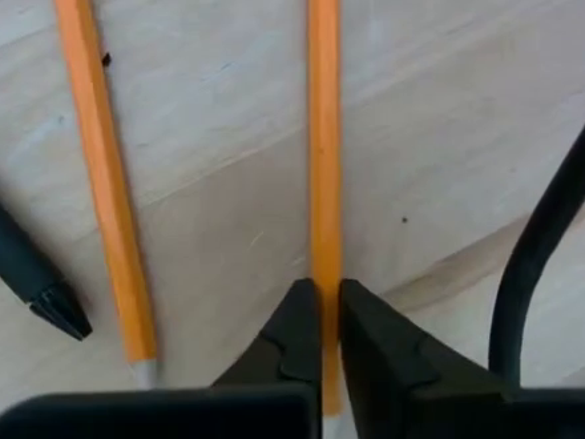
- Need depth of the surface at 279,12 from the camera. Reply in plain English.
- The camera sees the surface at 279,12 at a depth of 91 millimetres.
- Please report the distance between the lens and the orange pencil located at 322,149. Reply in plain English.
- The camera is separated from the orange pencil located at 322,149 by 93 millimetres.
- Find the distance between the orange pencil located at 322,149 and the surface at 190,150. Reply in plain English.
- The actual distance between the orange pencil located at 322,149 and the surface at 190,150 is close to 28 millimetres.
- How much distance lies between the surface at 279,12 and the surface at 431,160, point to point? Reply in plain English.
- The estimated distance from the surface at 431,160 to the surface at 279,12 is 46 millimetres.
- Judging from the image, how far is the surface at 164,201 from the surface at 472,218? Reply in plain English.
- Measured in 3D, the distance from the surface at 164,201 to the surface at 472,218 is 69 millimetres.
